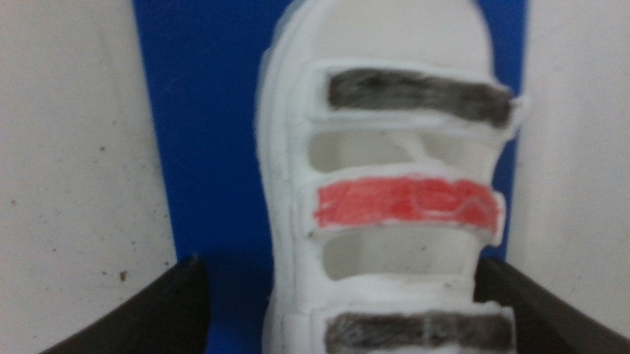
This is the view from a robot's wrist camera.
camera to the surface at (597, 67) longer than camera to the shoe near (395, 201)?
Yep.
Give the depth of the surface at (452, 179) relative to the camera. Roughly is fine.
~95 mm.
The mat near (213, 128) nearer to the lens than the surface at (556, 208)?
Yep.
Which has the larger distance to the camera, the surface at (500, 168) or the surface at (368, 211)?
The surface at (500, 168).
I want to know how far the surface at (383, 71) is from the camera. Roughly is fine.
~99 mm.
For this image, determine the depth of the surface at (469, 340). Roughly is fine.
~89 mm.
